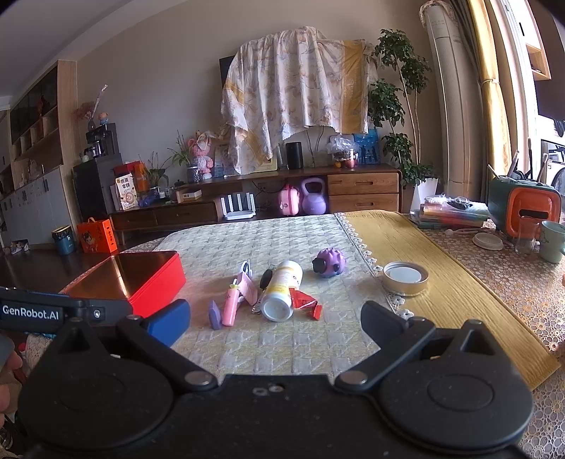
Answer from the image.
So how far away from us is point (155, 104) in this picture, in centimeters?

203 cm.

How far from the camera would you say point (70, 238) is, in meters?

2.28 m.

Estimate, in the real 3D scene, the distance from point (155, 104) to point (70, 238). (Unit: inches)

68 in.

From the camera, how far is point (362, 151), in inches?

75 in.

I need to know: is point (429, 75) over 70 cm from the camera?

Yes.

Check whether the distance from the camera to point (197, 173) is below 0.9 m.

No.

